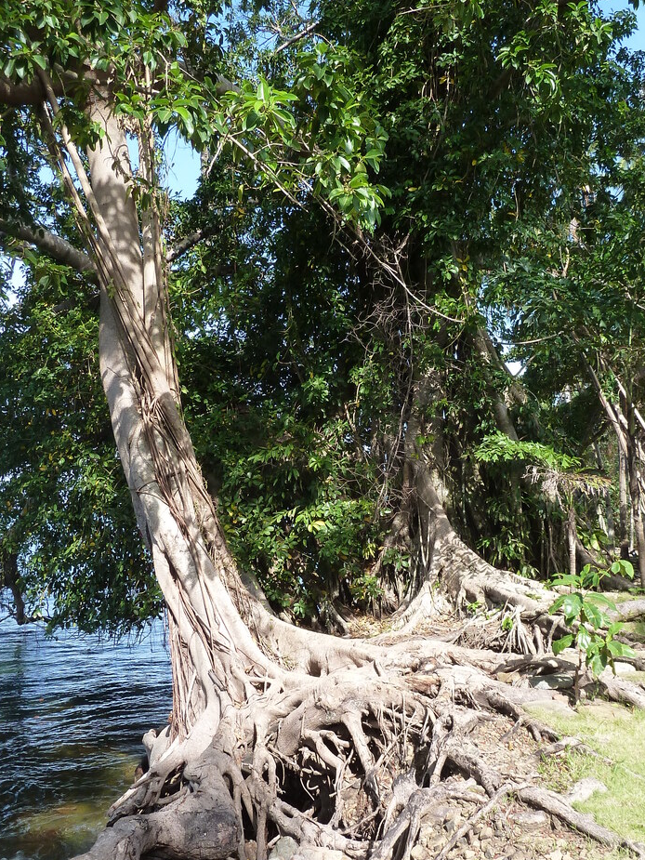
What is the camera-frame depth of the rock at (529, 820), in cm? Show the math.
Edges: (516, 824), (547, 815)
True size across the view ≈ 19.9 cm
Size in the image = √((547 − 516)² + (824 − 815)²) = 32 px
Focal length ≈ 720 px
Depth = focal length × true size / size in the image = 720 × 19.9 / 32 = 447.7 cm
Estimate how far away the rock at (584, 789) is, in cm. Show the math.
Edges: (566, 799), (603, 783)
True size across the view ≈ 26.2 cm
Size in the image = √((603 − 566)² + (799 − 783)²) = 40 px
Depth = focal length × true size / size in the image = 720 × 26.2 / 40 = 471.6 cm
